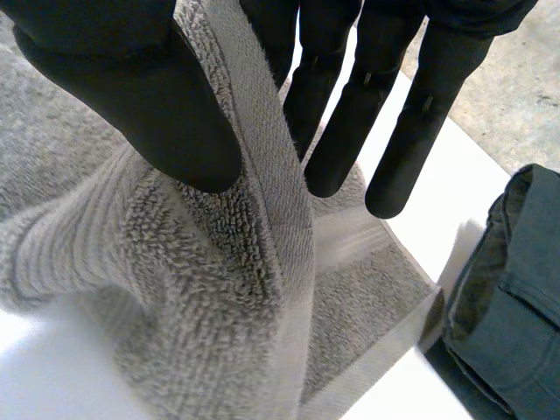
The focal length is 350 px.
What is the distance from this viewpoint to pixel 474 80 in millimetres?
576

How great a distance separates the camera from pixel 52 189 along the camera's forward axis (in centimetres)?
15.5

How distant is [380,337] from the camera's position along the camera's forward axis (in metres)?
0.209

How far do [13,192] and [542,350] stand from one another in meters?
0.265

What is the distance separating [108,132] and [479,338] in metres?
0.226

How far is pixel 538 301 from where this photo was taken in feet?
0.600

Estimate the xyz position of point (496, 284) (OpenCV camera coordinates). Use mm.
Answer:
(125, 44, 194)

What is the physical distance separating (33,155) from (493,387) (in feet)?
0.864

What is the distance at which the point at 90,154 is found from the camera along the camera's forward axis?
168 millimetres

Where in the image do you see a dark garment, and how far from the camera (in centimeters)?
[516, 298], 18.7 centimeters

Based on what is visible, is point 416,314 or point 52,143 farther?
point 416,314

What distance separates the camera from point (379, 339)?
208mm

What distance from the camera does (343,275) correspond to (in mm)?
223

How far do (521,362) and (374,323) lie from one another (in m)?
0.076

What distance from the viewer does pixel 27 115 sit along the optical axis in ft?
0.539

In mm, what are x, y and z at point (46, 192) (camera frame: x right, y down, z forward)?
(-103, -6, 153)
